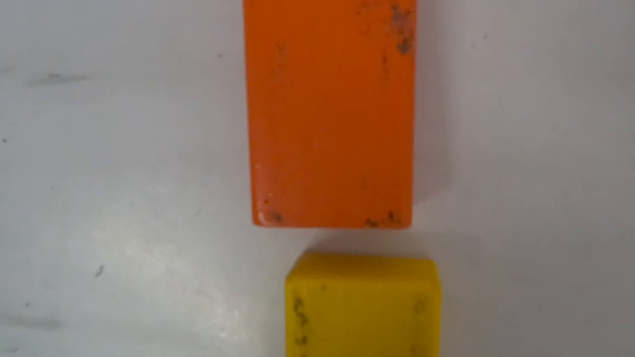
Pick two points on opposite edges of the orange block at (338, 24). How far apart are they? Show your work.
Real size ≈ 2.8 cm
Edge pixels: (245, 24), (414, 24)
Apparent size = 414 - 245 = 169 px
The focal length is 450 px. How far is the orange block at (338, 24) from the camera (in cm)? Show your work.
Depth = focal length × real size / apparent size = 450 × 2.8 / 169 = 7.5 cm
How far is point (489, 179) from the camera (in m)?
0.091
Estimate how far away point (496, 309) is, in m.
0.096
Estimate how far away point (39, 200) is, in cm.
9.6
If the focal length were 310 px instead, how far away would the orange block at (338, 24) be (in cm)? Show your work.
Depth = focal length × real size / apparent size = 310 × 2.8 / 169 = 5.1 cm
